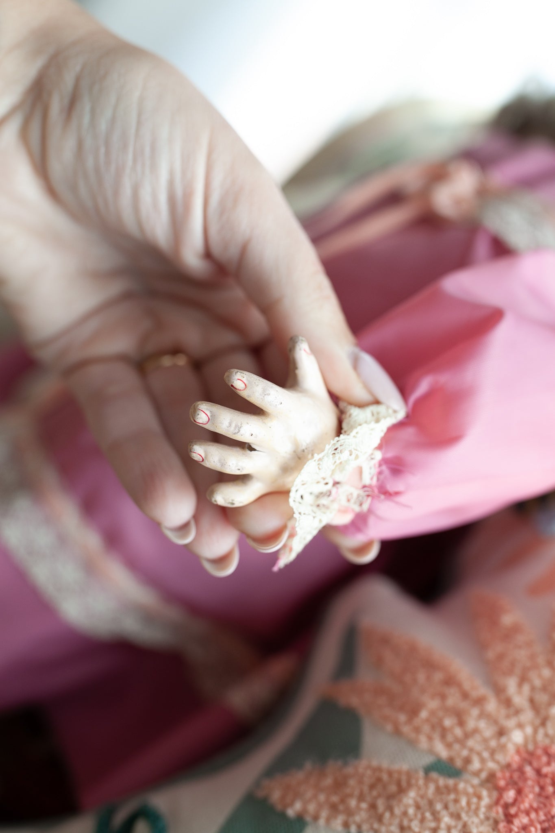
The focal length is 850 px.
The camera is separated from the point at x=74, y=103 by 9.5 in.
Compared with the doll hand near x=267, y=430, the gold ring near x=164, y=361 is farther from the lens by 2.8 in.
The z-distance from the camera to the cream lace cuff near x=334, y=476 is 7.8 in.
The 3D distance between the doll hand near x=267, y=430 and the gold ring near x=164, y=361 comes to 3.1 in.
